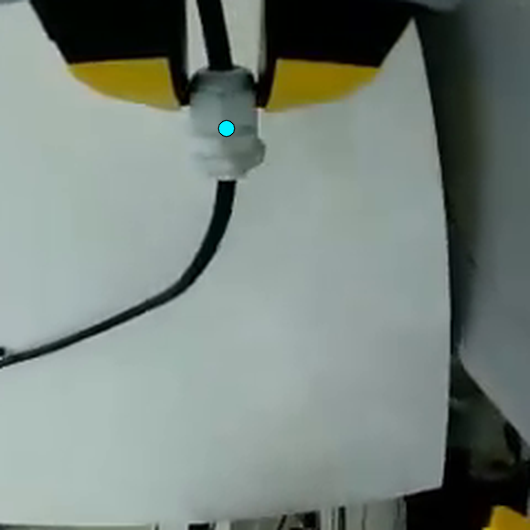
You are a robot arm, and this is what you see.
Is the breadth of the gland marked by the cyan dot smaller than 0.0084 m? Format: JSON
{"estimate": false}

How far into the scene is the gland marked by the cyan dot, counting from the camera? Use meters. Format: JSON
{"estimate_m": 0.120}

